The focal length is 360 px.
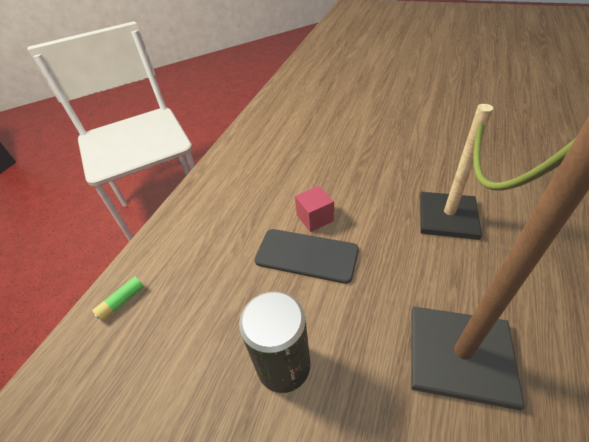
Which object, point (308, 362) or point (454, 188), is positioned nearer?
point (308, 362)

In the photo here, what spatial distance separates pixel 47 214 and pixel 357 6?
1895 mm

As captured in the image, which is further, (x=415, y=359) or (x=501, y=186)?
(x=415, y=359)

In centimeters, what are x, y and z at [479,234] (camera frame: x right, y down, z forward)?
(27.9, 2.0, 54.2)

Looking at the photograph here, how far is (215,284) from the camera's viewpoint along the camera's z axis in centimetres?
53.3

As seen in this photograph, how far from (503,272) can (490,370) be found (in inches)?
6.67

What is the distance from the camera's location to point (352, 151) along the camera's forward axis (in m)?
0.727

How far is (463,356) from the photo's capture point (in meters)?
0.413

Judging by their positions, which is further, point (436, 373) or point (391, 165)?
point (391, 165)

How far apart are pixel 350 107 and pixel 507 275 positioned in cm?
62.7

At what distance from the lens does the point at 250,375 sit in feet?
1.440

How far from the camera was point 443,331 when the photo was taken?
442mm

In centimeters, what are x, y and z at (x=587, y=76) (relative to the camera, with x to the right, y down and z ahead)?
(69.6, -34.1, 85.4)

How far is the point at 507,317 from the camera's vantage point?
18.26 inches

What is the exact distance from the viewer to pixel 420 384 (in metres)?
0.403

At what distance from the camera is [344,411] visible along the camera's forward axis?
1.325ft

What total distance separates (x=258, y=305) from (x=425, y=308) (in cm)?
23.3
